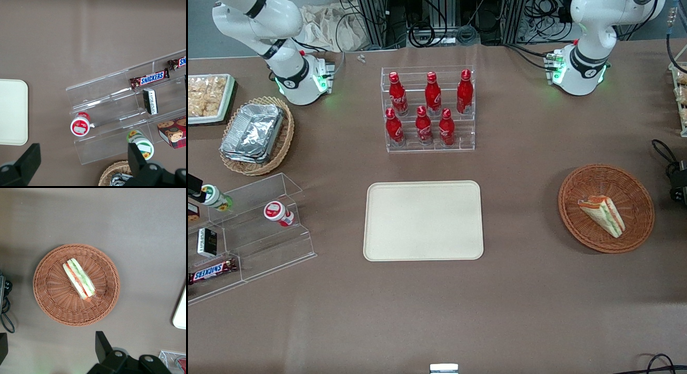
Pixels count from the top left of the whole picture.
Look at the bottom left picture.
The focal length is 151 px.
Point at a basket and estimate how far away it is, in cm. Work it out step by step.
Position in the image: (51, 304)
Opposite edges: (33, 285), (119, 285)
Apparent size = 119 - 33 = 86 px
Physical size: about 28.9 cm
Distance from the camera = focal length * physical size / apparent size = 151 * 28.9 / 86 = 50.7 cm
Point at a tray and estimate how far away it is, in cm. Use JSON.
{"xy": [185, 304], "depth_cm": 55.2}
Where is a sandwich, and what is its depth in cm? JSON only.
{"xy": [79, 278], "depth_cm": 45.8}
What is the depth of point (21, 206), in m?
0.493
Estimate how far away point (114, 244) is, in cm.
50.9
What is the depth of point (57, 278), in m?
0.541
